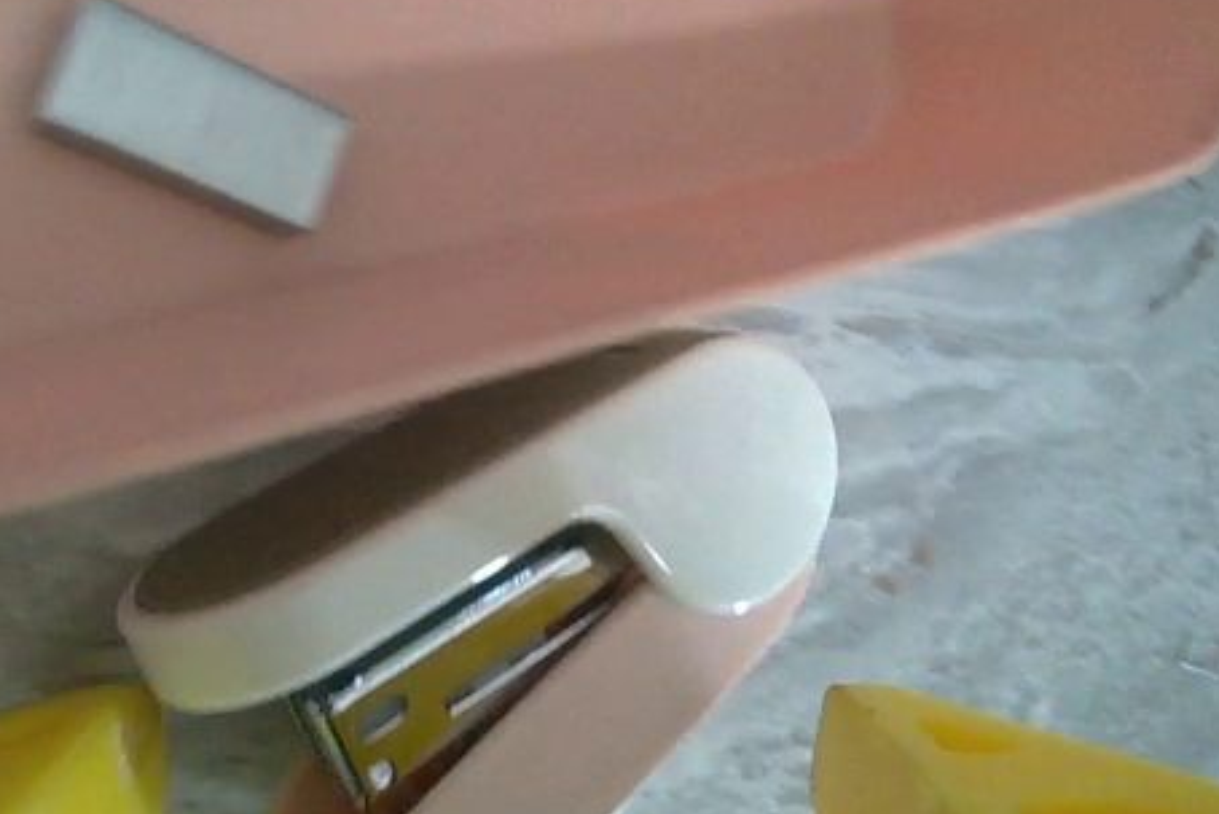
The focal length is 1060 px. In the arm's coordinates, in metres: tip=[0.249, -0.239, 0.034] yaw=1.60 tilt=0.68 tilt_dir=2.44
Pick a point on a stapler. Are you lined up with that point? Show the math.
Stapler: at (516, 586)
Spot straight below the gripper: (489, 744)
Error right in the picture: about 0.001 m
Error up in the picture: about 0.014 m
Picture right, in the arm's axes = (cos(yaw), sin(yaw)) = (cos(1.60), sin(1.60)) = (-0.029, 1.000)
Picture up, in the arm's axes = (-sin(yaw), cos(yaw)) = (-1.000, -0.029)
Move = error right * picture right + error up * picture up = 0.001 * (-0.029, 1.000) + 0.014 * (-1.000, -0.029) = (-0.014, 0.001) m
Target = tip + move = (0.249, -0.239) + (-0.014, 0.001) = (0.235, -0.238) m
Distance to move = sqrt((-0.014)^2 + 0.001^2) = 0.014 m
Lined up (within 0.02 m)? 0.014 < 0.02, so yes
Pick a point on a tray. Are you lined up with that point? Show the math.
Tray: at (1174, 52)
Spot straight below the gripper: (489, 744)
Error right in the picture: about 0.074 m
Error up in the picture: about 0.067 m
Picture right, in the arm's axes = (cos(yaw), sin(yaw)) = (cos(1.60), sin(1.60)) = (-0.029, 1.000)
Picture up, in the arm's axes = (-sin(yaw), cos(yaw)) = (-1.000, -0.029)
Move = error right * picture right + error up * picture up = 0.074 * (-0.029, 1.000) + 0.067 * (-1.000, -0.029) = (-0.069, 0.072) m
Target = tip + move = (0.249, -0.239) + (-0.069, 0.072) = (0.180, -0.167) m
Distance to move = sqrt((-0.069)^2 + 0.072^2) = 0.100 m
Lined up (within 0.02 m)? 0.100 >= 0.02, so no
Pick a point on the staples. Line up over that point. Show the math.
Staples: at (197, 108)
Spot straight below the gripper: (489, 744)
Error right in the picture: about -0.023 m
Error up in the picture: about 0.057 m
Picture right, in the arm's axes = (cos(yaw), sin(yaw)) = (cos(1.60), sin(1.60)) = (-0.029, 1.000)
Picture up, in the arm's axes = (-sin(yaw), cos(yaw)) = (-1.000, -0.029)
Move = error right * picture right + error up * picture up = -0.023 * (-0.029, 1.000) + 0.057 * (-1.000, -0.029) = (-0.056, -0.025) m
Target = tip + move = (0.249, -0.239) + (-0.056, -0.025) = (0.193, -0.264) m
Distance to move = sqrt((-0.056)^2 + (-0.025)^2) = 0.061 m
Lined up before the move (within 0.02 m)? 0.061 >= 0.02, so no
